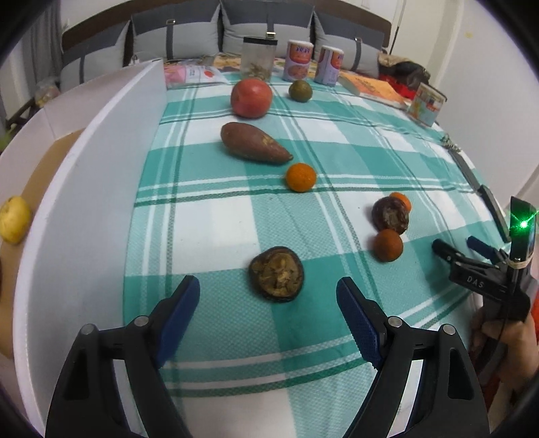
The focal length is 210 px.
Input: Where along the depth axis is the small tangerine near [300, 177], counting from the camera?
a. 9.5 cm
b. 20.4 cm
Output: b
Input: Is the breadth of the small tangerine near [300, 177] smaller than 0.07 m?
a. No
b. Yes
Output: b
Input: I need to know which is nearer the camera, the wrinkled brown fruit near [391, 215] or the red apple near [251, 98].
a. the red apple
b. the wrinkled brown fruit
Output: b
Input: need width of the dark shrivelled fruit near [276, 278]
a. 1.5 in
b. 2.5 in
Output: a
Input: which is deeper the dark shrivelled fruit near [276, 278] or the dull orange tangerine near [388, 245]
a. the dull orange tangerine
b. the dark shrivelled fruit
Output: a
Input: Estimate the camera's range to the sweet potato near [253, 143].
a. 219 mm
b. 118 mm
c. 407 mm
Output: a
